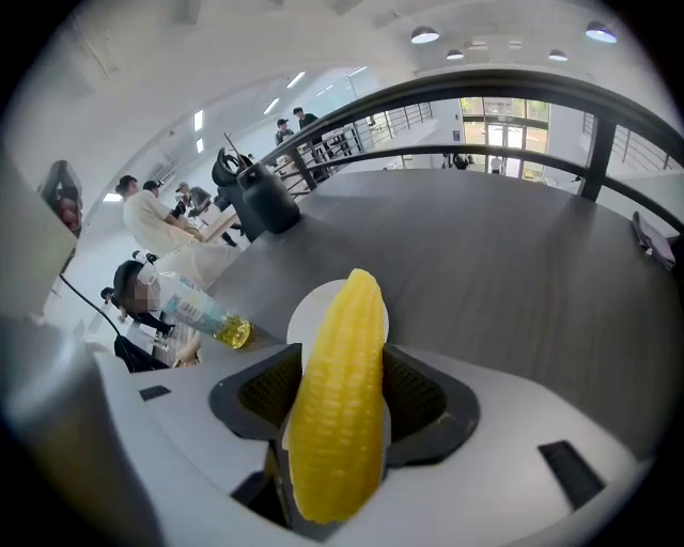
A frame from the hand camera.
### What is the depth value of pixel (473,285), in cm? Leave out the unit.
16.6

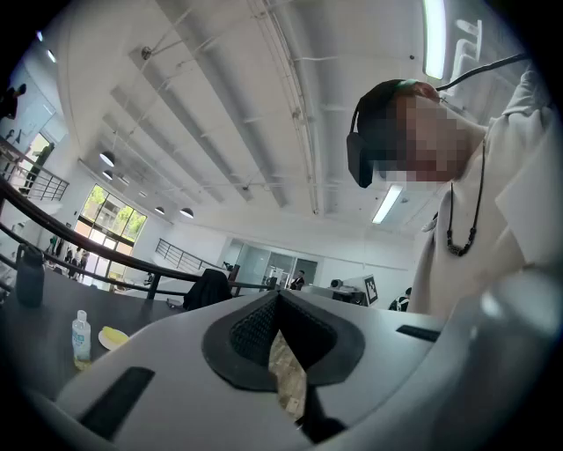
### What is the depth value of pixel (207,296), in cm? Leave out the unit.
96.2

